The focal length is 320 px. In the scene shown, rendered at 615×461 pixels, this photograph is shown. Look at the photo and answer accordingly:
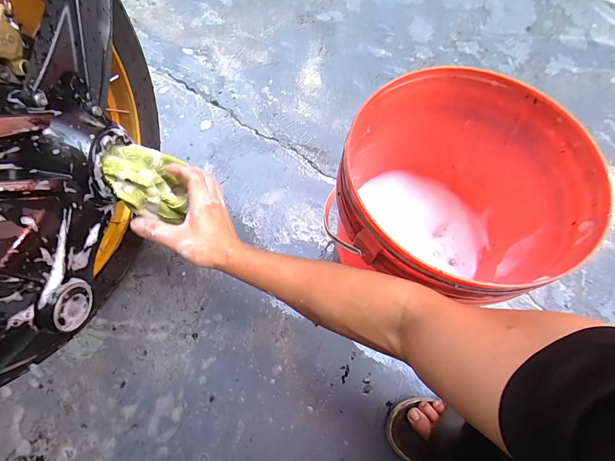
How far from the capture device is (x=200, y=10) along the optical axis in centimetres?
101.9

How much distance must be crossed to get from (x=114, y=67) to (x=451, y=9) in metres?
1.03

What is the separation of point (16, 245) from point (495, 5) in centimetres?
137.7

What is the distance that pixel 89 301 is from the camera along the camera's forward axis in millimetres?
351

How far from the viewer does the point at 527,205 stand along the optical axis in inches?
18.65

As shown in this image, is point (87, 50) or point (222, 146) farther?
point (222, 146)

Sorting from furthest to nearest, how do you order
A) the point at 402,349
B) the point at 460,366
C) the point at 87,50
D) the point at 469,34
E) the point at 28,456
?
the point at 469,34, the point at 28,456, the point at 87,50, the point at 402,349, the point at 460,366

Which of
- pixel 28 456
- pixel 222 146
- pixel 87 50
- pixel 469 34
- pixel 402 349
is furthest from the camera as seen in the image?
pixel 469 34

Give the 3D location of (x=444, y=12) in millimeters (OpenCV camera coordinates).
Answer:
(436, -693, 1002)

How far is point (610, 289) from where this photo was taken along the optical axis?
0.68 meters

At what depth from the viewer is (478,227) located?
58.0cm

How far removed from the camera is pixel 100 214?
1.282 feet

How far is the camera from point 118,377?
60.0 cm

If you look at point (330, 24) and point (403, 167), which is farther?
point (330, 24)

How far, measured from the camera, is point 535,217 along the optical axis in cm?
46.0

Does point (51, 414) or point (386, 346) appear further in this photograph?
point (51, 414)

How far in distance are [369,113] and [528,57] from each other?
83.8cm

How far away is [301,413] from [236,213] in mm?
436

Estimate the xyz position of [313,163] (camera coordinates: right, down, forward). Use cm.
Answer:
(1.4, -16.9, 78.8)

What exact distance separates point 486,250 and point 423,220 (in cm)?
12.2

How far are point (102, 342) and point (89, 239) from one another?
0.36m

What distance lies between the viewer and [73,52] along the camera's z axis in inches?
13.27

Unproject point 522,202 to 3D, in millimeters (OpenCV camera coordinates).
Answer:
(328, -42, 480)
